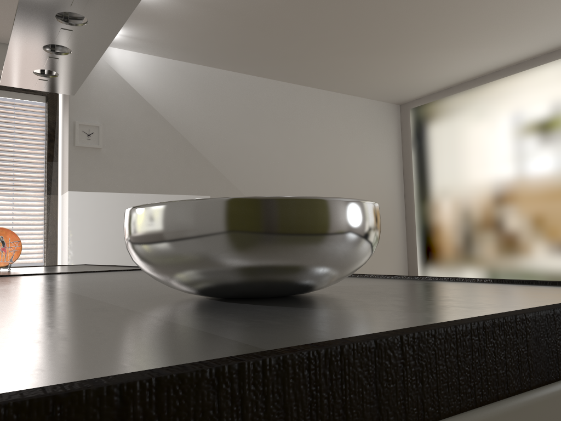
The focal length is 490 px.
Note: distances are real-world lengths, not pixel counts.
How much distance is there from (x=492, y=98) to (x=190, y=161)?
277 centimetres

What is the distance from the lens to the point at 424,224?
5.05 m

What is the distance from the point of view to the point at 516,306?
16.5 inches

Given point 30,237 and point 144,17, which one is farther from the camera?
point 30,237

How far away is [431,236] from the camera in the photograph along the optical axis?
16.3 ft

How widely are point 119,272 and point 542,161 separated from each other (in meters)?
3.72

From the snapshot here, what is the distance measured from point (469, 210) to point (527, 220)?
574 millimetres

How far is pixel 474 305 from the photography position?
43 centimetres

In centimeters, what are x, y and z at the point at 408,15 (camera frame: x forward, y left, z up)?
(331, -88, 133)

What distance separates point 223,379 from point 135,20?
11.4ft

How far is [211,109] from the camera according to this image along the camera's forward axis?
4.10 m

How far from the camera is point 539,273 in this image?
13.2 feet

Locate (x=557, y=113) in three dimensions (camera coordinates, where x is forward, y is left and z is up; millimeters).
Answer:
(3940, -2251, 784)

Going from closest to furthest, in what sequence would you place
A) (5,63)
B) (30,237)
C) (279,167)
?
(5,63), (30,237), (279,167)

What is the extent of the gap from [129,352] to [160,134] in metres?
3.73

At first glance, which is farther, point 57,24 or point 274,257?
point 57,24

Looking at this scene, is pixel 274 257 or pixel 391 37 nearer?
pixel 274 257

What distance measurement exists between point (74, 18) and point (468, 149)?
12.6 feet

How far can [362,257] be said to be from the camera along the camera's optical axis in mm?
533

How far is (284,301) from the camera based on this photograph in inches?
20.1

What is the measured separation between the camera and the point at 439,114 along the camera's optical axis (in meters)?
4.92

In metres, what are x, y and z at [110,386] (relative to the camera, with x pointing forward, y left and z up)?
(0.19, 0.07, -0.07)

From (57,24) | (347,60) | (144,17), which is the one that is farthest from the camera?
(347,60)
